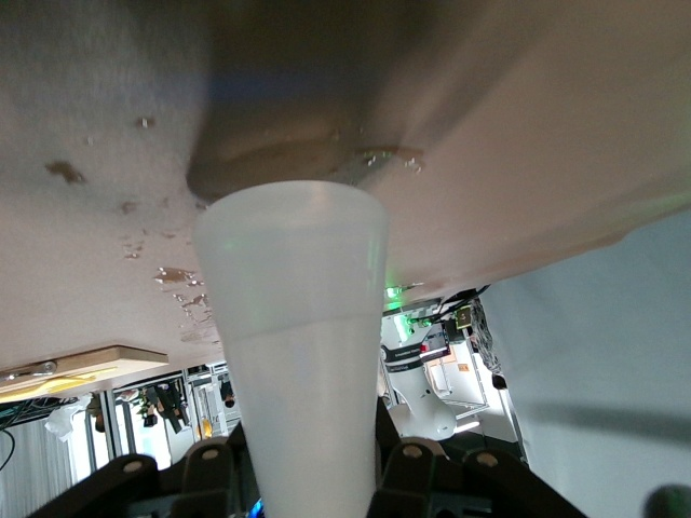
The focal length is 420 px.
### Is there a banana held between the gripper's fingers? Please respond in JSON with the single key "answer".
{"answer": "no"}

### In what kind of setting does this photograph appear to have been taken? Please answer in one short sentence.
The photograph appears to have been taken indoors, in a workspace containing robotic equipment.

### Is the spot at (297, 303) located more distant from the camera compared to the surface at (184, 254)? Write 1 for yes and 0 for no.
0

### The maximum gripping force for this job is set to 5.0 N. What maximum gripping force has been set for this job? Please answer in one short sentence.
The maximum gripping force has been set to 5.0 N.

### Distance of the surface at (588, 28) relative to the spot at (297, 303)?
Approximately 0.104 metres.

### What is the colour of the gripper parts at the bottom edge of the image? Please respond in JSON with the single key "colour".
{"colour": "black"}

